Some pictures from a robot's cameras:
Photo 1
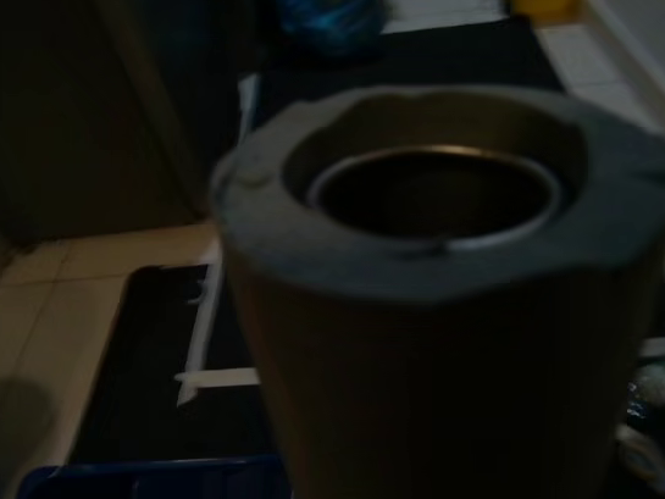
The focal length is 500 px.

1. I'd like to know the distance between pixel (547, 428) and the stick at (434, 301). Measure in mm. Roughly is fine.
About 34 millimetres
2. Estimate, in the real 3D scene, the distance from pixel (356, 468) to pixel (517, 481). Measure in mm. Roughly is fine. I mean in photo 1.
About 55 millimetres
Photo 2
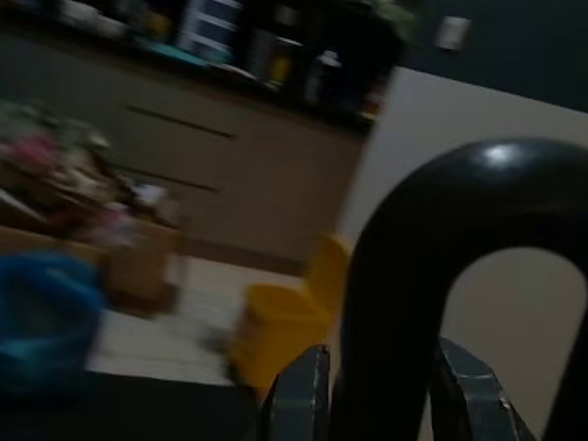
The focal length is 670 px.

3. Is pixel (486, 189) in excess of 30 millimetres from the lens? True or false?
True
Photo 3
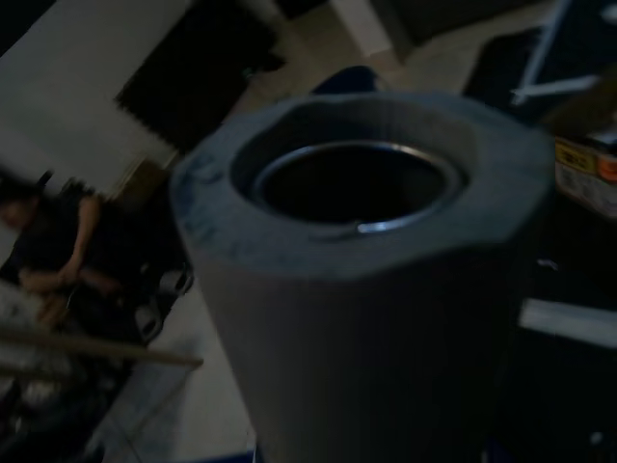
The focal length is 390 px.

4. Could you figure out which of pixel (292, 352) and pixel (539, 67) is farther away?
Pixel (539, 67)
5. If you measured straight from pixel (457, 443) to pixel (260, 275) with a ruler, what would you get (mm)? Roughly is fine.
About 59 millimetres
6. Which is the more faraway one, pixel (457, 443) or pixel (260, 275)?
Pixel (457, 443)
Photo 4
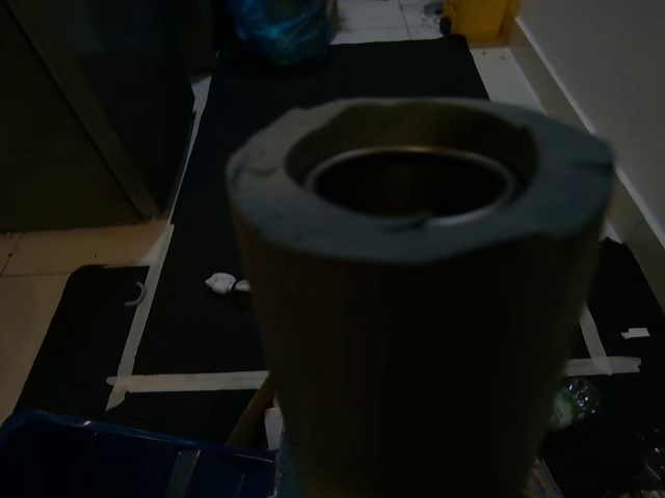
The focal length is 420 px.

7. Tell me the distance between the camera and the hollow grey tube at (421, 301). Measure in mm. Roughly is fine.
About 61 millimetres
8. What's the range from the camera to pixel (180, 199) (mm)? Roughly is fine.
About 1114 millimetres
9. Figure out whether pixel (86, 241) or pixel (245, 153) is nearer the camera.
Pixel (245, 153)
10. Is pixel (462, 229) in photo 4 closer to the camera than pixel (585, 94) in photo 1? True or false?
True
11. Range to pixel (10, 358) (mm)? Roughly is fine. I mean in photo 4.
About 862 millimetres
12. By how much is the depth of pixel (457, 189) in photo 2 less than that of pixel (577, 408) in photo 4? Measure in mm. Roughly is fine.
679 millimetres
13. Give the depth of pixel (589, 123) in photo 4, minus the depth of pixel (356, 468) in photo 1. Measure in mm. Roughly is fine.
1044 millimetres
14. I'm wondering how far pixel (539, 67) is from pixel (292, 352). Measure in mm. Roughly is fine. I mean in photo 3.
About 1305 millimetres
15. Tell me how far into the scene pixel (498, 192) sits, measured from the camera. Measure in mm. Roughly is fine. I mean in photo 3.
About 73 millimetres
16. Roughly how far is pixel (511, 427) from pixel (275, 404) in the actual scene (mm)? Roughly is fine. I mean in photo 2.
About 31 millimetres
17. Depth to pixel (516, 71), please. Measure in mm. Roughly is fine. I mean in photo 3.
About 1140 millimetres
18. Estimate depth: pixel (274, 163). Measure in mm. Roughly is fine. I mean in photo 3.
About 98 millimetres
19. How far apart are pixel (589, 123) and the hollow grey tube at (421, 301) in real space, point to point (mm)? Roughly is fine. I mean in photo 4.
About 1283 millimetres
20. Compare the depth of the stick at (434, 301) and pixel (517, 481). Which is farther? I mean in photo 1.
Pixel (517, 481)
